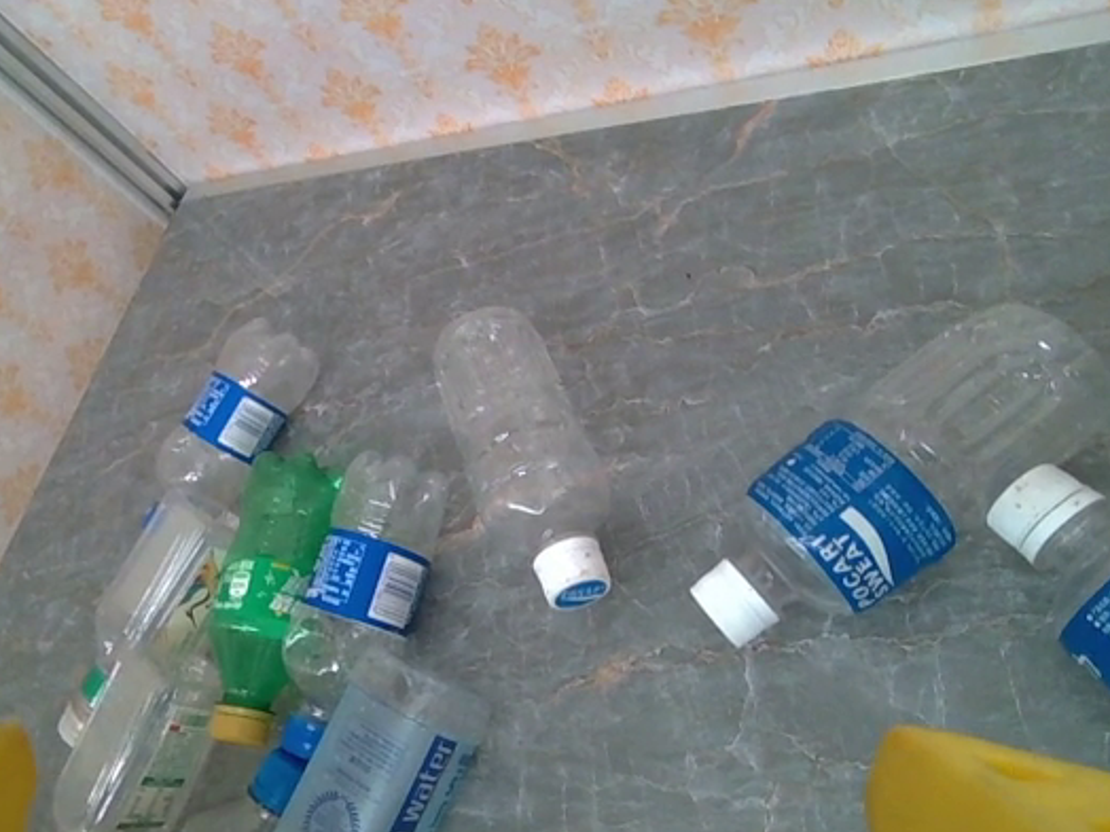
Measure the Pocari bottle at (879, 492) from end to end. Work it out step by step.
Actual size ≈ 16.0 cm
Edges: (717, 623), (1075, 335)
Size in pixels = √((1075 - 717)² + (623 - 335)²) = 459 px
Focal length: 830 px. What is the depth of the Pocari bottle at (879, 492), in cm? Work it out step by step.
Depth = focal length · actual size / size in pixels = 830 · 16.0 / 459 = 28.9 cm
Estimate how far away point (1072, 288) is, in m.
0.347
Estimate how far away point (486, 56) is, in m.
0.572
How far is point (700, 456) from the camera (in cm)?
40.2
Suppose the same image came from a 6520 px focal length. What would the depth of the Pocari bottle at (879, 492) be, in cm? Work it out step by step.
Depth = focal length · actual size / size in pixels = 6520 · 16.0 / 459 = 227.3 cm
